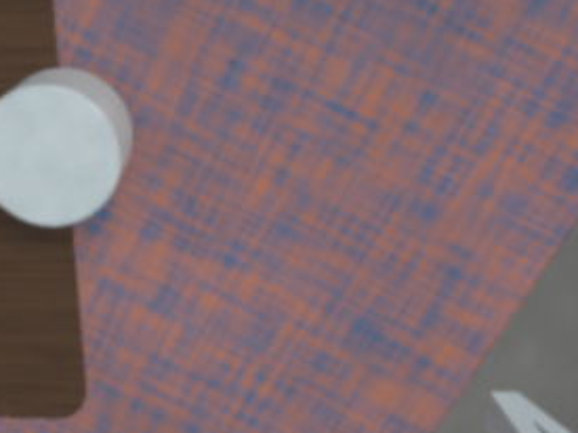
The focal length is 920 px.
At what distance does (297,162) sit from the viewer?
0.265m

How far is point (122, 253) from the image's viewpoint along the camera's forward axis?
10.75 inches

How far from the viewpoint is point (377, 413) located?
11.50 inches

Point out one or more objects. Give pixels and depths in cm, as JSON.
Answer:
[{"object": "cylinder", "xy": [55, 148], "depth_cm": 23.4}]

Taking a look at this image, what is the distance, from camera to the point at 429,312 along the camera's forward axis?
0.281m

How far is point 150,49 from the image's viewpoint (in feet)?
0.828
